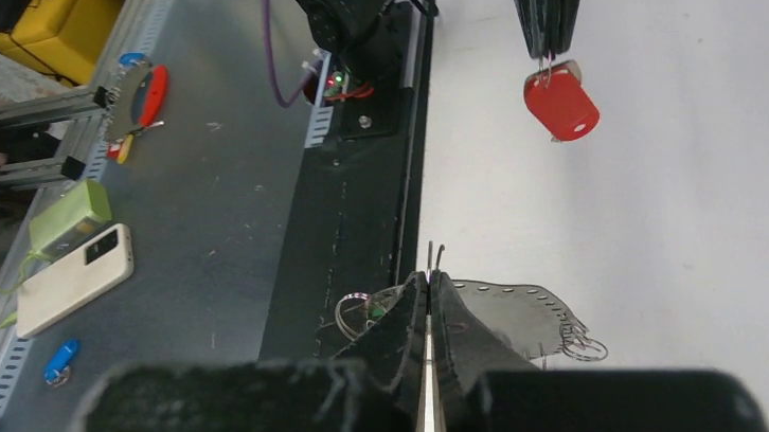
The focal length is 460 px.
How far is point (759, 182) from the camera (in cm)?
36.3
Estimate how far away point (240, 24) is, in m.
0.680
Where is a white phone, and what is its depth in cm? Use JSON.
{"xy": [94, 267], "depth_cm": 55.0}
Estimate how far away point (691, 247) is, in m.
0.360
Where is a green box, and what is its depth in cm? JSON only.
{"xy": [67, 223], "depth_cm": 57.6}
